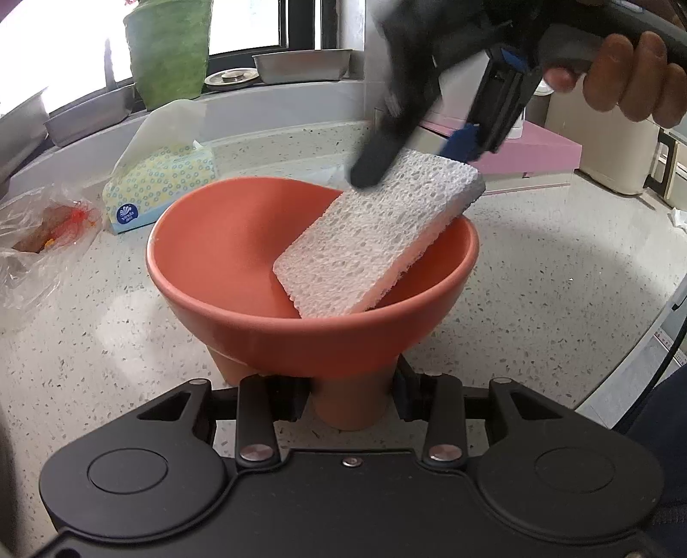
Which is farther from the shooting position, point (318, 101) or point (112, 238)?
point (318, 101)

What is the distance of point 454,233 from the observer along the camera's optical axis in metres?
0.130

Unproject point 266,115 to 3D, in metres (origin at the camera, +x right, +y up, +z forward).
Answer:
(-0.109, 0.219, 0.368)

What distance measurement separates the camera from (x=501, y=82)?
14.1 centimetres

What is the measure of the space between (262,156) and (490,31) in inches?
14.06

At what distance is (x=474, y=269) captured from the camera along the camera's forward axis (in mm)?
237

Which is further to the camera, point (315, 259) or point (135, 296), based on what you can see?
point (135, 296)

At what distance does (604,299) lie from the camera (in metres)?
0.210

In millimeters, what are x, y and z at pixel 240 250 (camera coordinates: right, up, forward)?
(-59, 17, 166)

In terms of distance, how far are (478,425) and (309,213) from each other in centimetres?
14.9

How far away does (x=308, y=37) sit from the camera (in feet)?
1.467

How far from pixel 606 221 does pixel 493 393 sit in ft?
1.323

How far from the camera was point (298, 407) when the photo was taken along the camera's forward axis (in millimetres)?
104

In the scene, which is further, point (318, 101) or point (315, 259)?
point (318, 101)

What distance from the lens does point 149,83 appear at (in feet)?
0.938

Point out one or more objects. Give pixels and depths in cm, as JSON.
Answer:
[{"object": "orange bowl", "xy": [241, 241], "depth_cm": 16.6}, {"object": "desk", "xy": [537, 266], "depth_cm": 24.2}, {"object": "white sponge", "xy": [374, 241], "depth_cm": 13.6}, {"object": "tissue pack", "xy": [159, 189], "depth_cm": 27.3}]

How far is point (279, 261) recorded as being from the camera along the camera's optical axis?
0.582 feet

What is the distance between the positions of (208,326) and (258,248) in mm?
97
